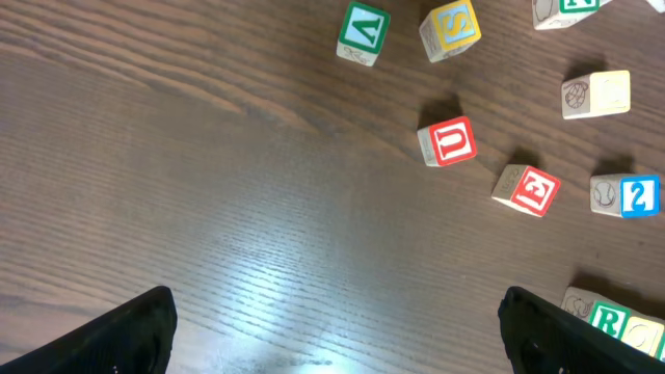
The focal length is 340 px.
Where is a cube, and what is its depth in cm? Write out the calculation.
Position in the image: (449, 27)
Edges: (422, 40), (475, 20)
Span in pixels = √((475 - 422)² + (40 - 20)²) = 57 px
Physical span ≈ 3.9 cm
Depth = focal length · physical span / span in pixels = 340 · 3.9 / 57 = 23.3 cm
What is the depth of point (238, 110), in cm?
26.4
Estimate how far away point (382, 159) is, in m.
0.271
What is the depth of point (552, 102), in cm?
27.2
